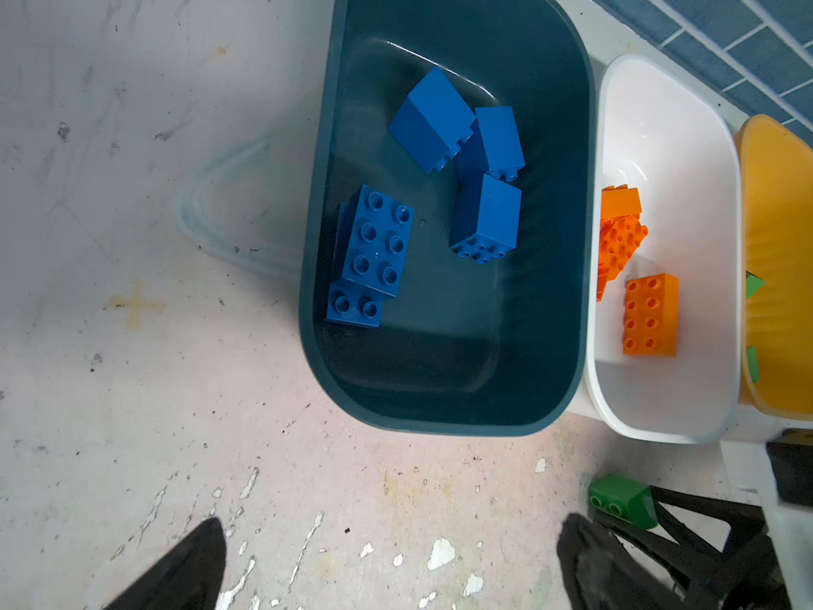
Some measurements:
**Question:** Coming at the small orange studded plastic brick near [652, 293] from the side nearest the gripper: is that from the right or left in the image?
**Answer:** left

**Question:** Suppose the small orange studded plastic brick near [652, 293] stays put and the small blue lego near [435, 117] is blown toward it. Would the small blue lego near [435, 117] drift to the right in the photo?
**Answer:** yes

